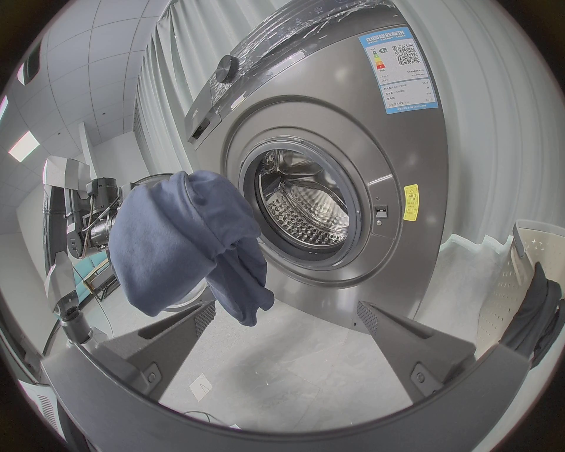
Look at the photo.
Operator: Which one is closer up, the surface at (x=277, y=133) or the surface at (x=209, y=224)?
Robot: the surface at (x=209, y=224)
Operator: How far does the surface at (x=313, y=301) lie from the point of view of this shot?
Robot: 479mm
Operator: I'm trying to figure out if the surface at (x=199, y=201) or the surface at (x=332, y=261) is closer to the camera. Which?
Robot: the surface at (x=199, y=201)
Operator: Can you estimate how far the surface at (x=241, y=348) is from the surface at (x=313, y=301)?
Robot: 376mm
